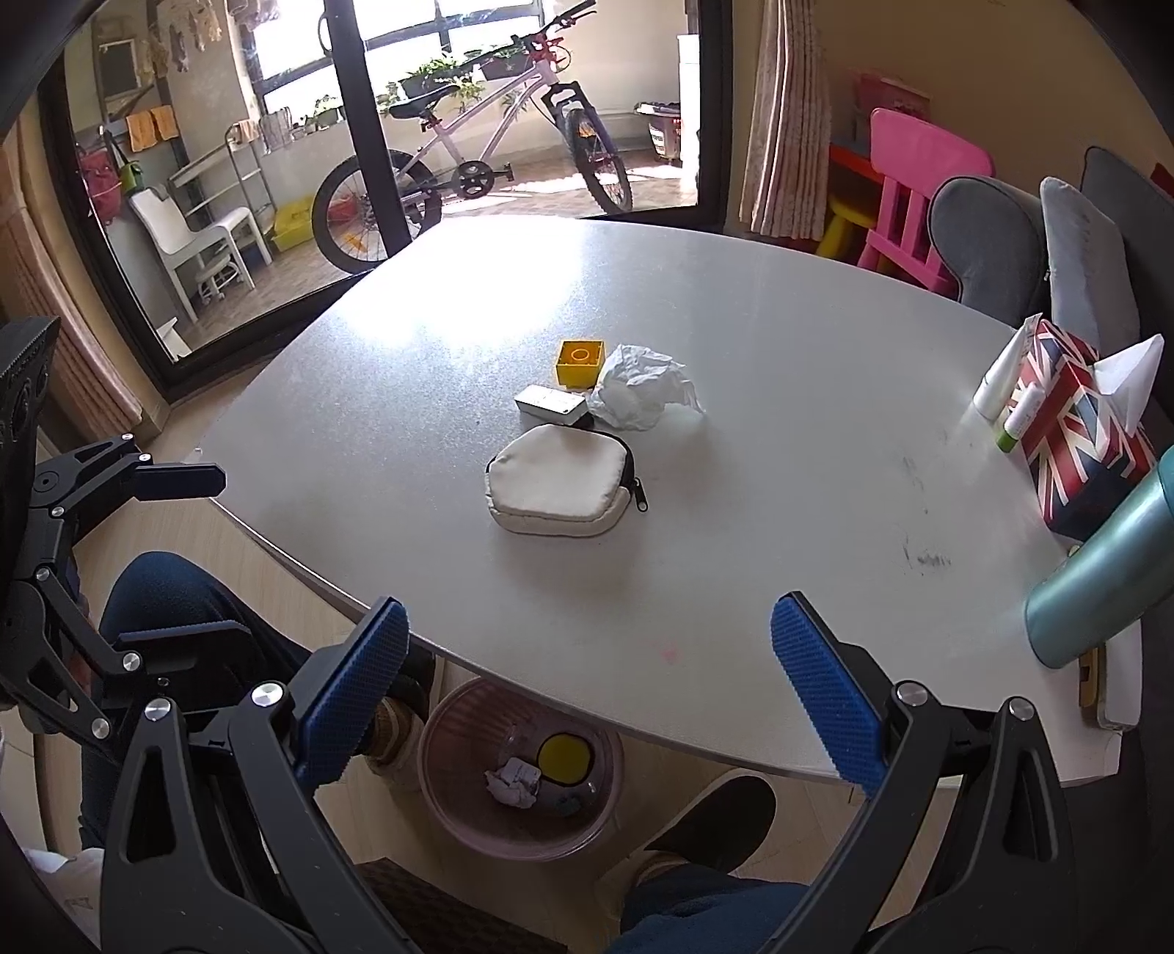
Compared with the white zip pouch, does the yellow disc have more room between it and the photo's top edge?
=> Yes
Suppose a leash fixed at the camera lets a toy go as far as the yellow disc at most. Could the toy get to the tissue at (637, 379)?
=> Yes
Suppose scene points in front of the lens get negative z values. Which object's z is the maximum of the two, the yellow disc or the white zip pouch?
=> The white zip pouch
